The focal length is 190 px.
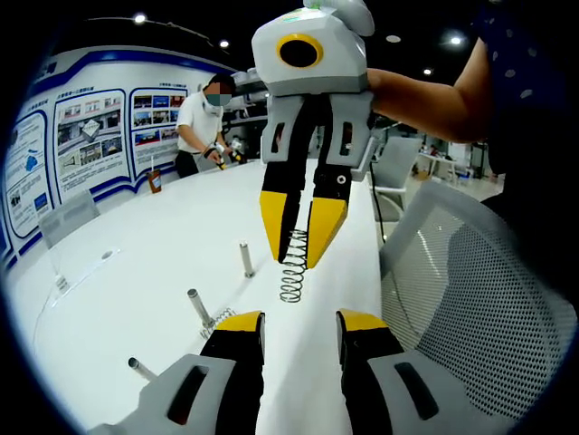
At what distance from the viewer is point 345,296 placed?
24.2 cm

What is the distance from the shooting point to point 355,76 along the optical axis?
92mm

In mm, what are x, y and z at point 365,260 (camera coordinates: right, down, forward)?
(120, 66, 313)

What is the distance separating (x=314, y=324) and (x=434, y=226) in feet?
0.72

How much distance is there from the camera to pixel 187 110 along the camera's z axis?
1.02 m

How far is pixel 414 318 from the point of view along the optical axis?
7.37 inches

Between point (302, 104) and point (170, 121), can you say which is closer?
point (302, 104)

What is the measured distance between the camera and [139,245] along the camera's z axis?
1.171 feet

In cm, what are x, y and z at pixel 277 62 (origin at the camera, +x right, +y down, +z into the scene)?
(-1.2, -10.1, 9.0)

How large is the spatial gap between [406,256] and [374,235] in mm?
122

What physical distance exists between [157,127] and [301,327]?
262.2 centimetres

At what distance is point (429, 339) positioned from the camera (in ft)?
0.48

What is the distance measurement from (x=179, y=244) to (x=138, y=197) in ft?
2.48

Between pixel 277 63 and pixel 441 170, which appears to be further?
pixel 441 170

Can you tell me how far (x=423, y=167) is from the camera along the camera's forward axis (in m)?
3.93

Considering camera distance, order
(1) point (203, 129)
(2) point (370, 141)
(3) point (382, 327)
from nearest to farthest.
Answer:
(3) point (382, 327)
(2) point (370, 141)
(1) point (203, 129)

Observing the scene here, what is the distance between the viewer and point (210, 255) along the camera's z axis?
1.093 feet

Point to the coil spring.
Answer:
(291,266)
